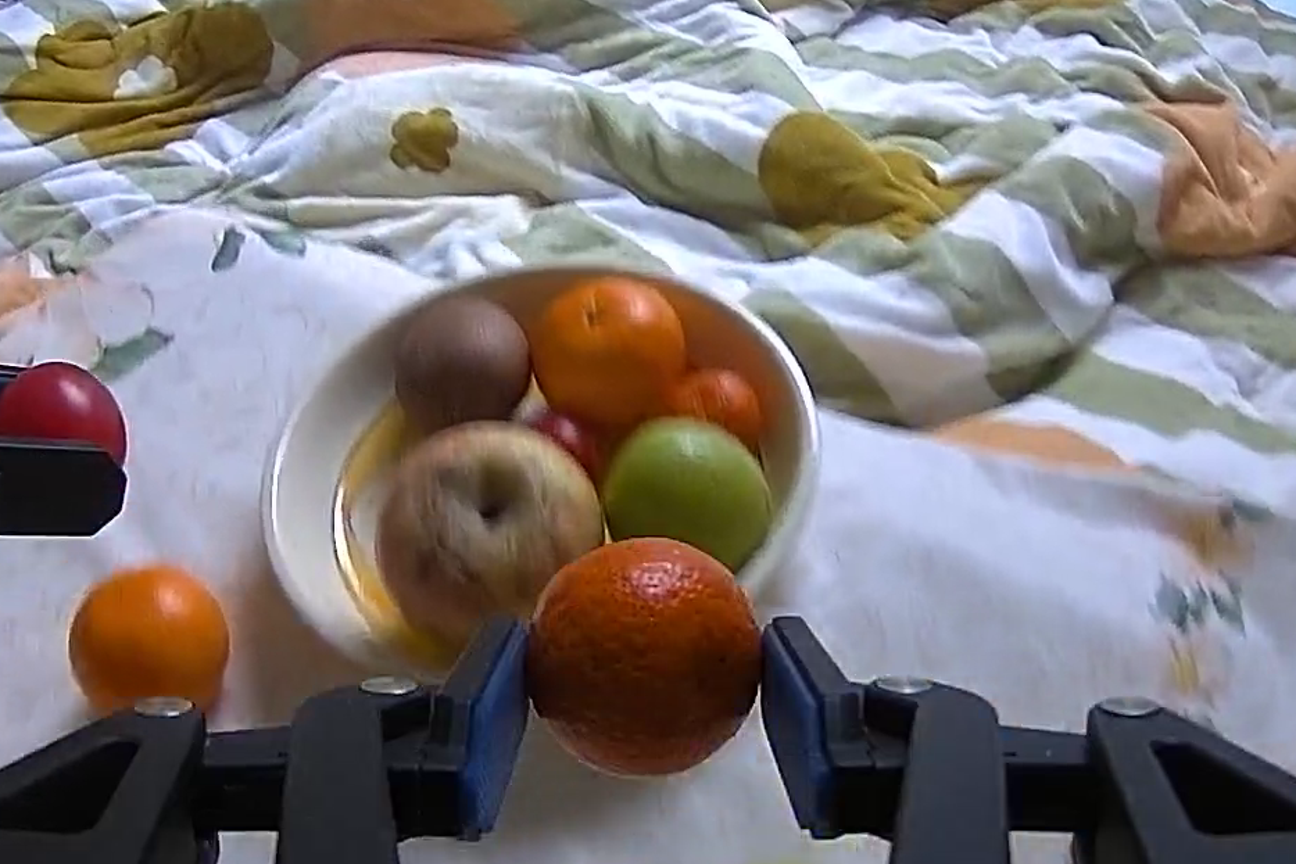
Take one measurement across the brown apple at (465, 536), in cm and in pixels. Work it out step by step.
Real span ≈ 6.8 cm
Opposite edges: (398, 604), (557, 445)
Span in the image = √((557 - 398)² + (604 - 445)²) = 225 px
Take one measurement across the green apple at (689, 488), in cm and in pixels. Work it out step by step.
Real span ≈ 5.1 cm
Opposite edges: (609, 467), (770, 509)
Span in the image = √((770 - 609)² + (509 - 467)²) = 166 px
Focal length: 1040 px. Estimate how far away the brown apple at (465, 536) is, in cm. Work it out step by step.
Distance = focal length × real span / span in the image = 1040 × 6.8 / 225 = 31.4 cm
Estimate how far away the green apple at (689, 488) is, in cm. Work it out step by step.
Distance = focal length × real span / span in the image = 1040 × 5.1 / 166 = 32.0 cm
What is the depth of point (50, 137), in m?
0.960
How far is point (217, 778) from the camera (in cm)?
8.8
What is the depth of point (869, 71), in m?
0.940
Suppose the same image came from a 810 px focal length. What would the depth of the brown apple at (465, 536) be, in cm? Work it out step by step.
Distance = focal length × real span / span in the image = 810 × 6.8 / 225 = 24.5 cm
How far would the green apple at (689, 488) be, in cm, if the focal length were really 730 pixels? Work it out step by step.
Distance = focal length × real span / span in the image = 730 × 5.1 / 166 = 22.4 cm
